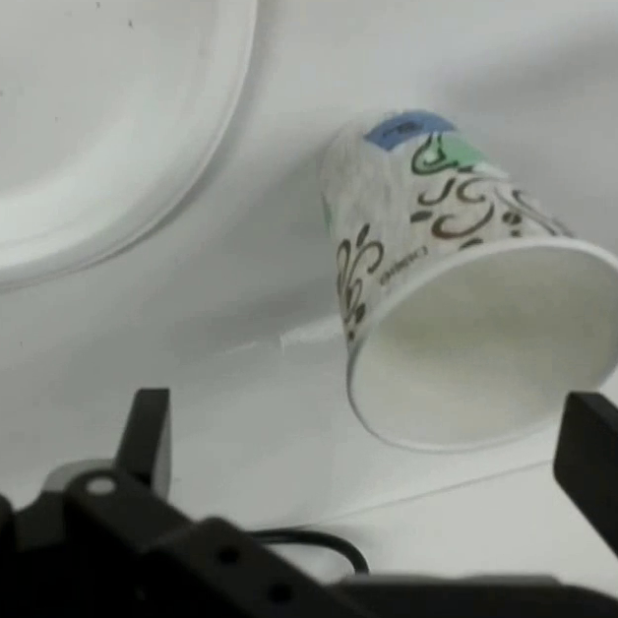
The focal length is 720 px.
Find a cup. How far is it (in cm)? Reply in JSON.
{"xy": [485, 302], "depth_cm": 23.7}
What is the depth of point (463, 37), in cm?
26.6
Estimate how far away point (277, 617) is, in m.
0.08
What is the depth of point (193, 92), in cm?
25.9
